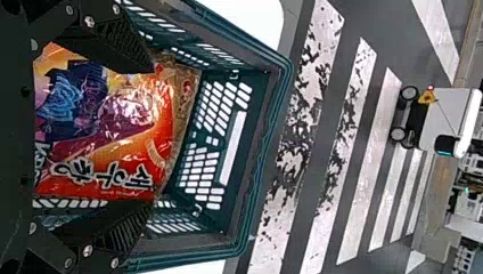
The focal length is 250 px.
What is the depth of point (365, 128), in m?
2.542
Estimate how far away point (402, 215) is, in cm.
415.3
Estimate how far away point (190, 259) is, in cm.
21.5
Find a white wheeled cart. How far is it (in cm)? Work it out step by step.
Position in the image: (436, 128)
Edges: (429, 150), (441, 88)
Size in pixels = sqrt((441 - 429)^2 + (150 - 88)^2) = 63 px
Physical size: about 70.7 cm
Distance from the camera = focal length * physical size / size in pixels = 250 * 70.7 / 63 = 280.6 cm
